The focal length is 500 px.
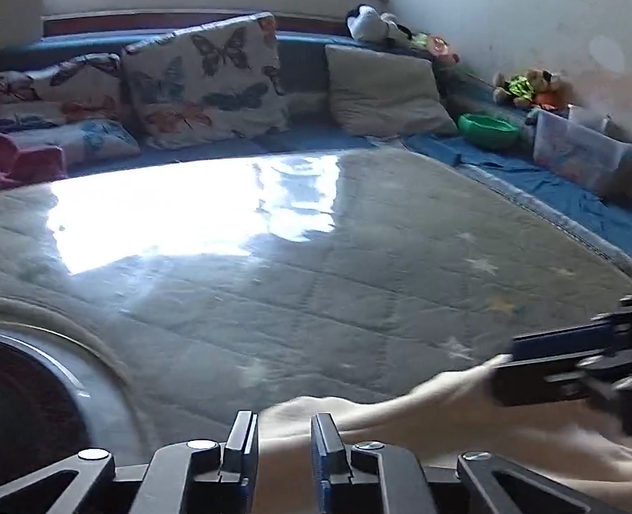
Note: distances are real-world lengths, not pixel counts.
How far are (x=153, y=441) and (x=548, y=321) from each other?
28.6 cm

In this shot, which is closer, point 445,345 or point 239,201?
point 445,345

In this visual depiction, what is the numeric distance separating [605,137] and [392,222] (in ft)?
5.52

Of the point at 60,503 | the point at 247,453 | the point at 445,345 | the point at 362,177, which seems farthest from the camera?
the point at 362,177

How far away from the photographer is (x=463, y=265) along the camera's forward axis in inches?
15.55

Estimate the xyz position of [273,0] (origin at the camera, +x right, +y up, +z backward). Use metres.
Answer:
(-0.214, 1.457, -2.521)

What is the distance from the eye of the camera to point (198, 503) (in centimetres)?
9.4

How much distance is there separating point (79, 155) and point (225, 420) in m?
1.33

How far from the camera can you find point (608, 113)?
1.85m

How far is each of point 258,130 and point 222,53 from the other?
326 mm

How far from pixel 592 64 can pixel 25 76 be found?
2.27 m

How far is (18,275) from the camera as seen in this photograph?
0.30m

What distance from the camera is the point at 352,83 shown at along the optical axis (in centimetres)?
204.7

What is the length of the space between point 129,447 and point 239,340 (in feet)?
0.31

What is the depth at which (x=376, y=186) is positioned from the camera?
0.52 meters

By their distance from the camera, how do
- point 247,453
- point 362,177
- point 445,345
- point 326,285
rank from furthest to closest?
point 362,177, point 326,285, point 445,345, point 247,453

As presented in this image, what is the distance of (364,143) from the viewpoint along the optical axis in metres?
1.86

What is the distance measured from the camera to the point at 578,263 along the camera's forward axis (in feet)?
1.44

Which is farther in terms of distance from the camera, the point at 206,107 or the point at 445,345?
the point at 206,107

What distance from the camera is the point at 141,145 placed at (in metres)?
1.53

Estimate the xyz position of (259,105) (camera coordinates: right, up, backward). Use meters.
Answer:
(-0.208, 0.575, -1.804)

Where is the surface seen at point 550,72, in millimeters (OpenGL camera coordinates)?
(1125, 900, -2056)

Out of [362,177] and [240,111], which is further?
[240,111]
